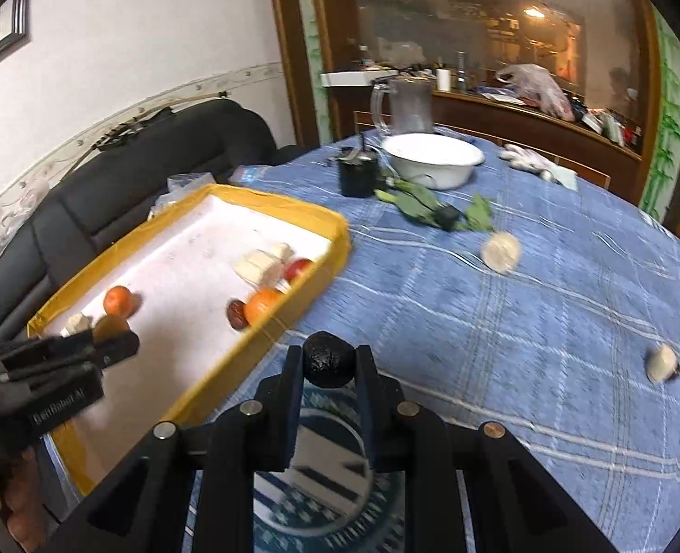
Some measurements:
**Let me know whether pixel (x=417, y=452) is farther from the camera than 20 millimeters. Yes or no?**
yes

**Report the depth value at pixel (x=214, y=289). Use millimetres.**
258 millimeters

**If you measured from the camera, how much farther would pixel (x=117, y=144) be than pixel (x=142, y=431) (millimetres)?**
557 millimeters

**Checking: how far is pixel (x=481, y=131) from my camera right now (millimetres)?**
731 millimeters

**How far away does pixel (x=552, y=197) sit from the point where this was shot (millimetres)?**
355 millimeters

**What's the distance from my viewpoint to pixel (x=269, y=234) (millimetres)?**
320 millimeters

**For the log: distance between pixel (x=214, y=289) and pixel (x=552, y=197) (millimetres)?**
499 millimeters

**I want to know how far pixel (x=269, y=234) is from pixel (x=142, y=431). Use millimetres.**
244 millimeters

